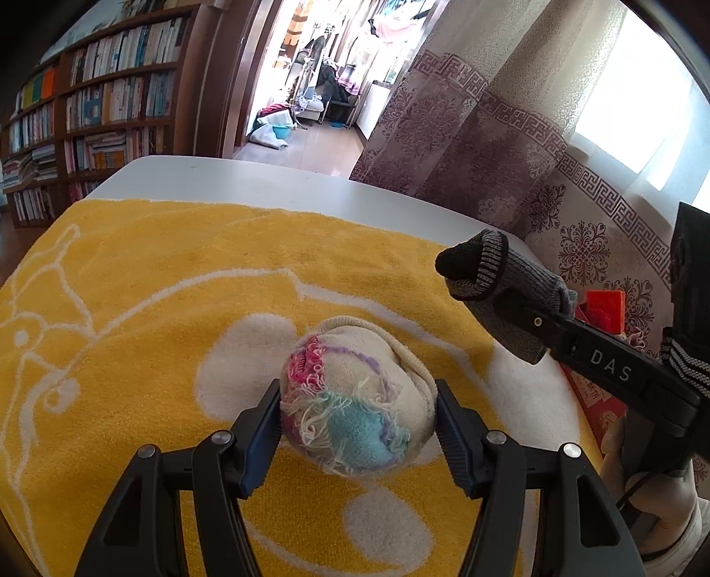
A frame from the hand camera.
Operator: Is the cream sock ball near [355, 400] located more distant from the camera compared to the surface at [418, 534]?
[A] Yes
[B] No
Robot: B
Operator: What's the camera depth reading for the surface at [426, 378]?
[A] 10.5 cm
[B] 6.8 cm
Robot: A
Operator: which is nearer, the surface at [140, 188] or the surface at [471, 265]
[A] the surface at [140, 188]
[B] the surface at [471, 265]
Robot: B
Operator: How far is the surface at [277, 524] from me, looking through this camera?
[A] 19.4 cm
[B] 9.2 cm
[C] 4.4 cm
Robot: B
Operator: the depth at the surface at [297, 367]?
[A] 9.6 cm
[B] 5.5 cm
[C] 3.1 cm
Robot: A
Operator: How far is the surface at [138, 194] from where the picture was taken?
[A] 21.4 cm
[B] 12.4 cm
Robot: A
